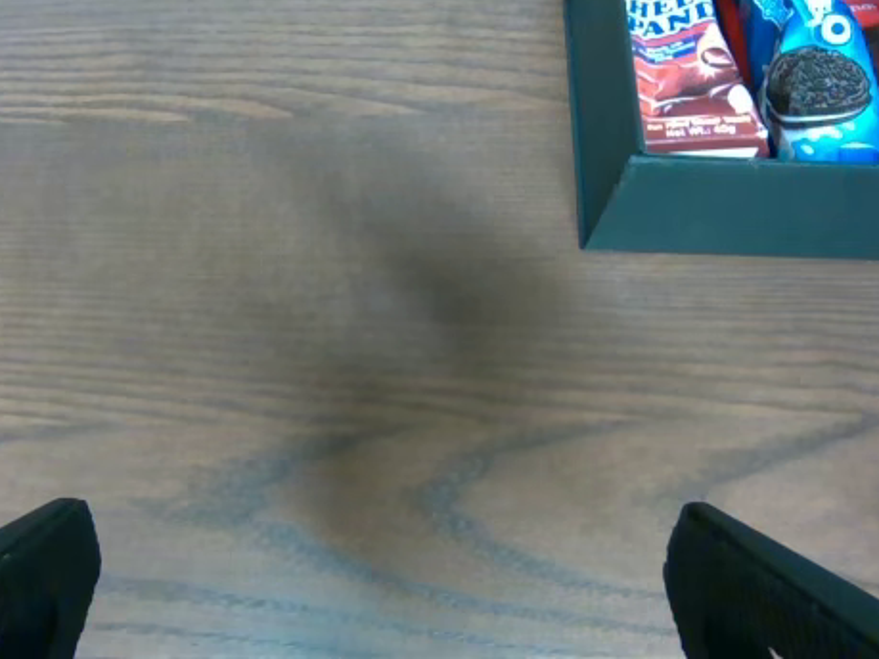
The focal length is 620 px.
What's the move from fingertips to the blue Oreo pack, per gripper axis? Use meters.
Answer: In the end effector's own frame, reaching the blue Oreo pack takes a move of 0.189 metres right, 0.058 metres up and 0.223 metres forward.
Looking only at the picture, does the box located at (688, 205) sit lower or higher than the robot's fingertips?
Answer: In the picture, the box located at (688, 205) appears higher than the robot's fingertips.
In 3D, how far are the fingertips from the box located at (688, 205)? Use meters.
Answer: Right now, the box is 0.247 metres from the gripper tips.
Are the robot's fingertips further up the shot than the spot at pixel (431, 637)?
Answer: Yes.
